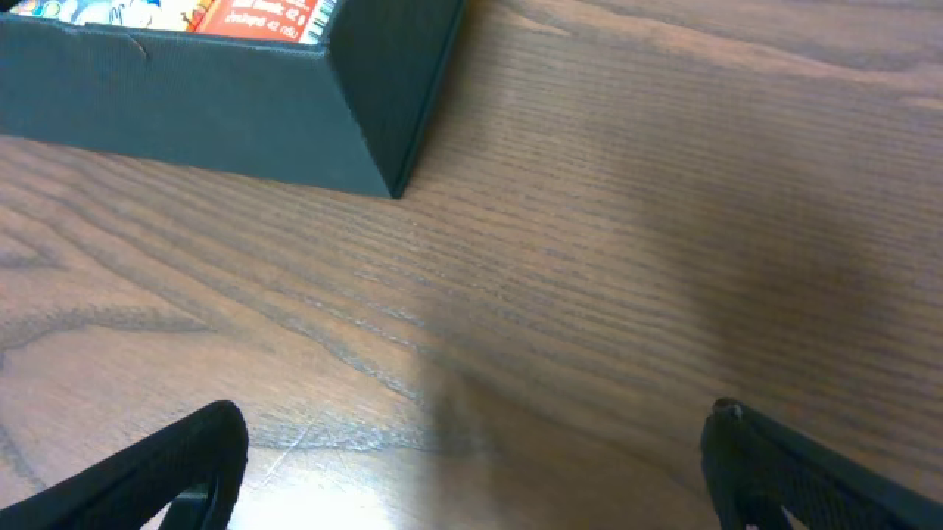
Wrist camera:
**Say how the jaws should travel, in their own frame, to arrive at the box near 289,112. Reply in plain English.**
Shift 5.8 centimeters to the left, 5.2 centimeters up and 8.8 centimeters forward.

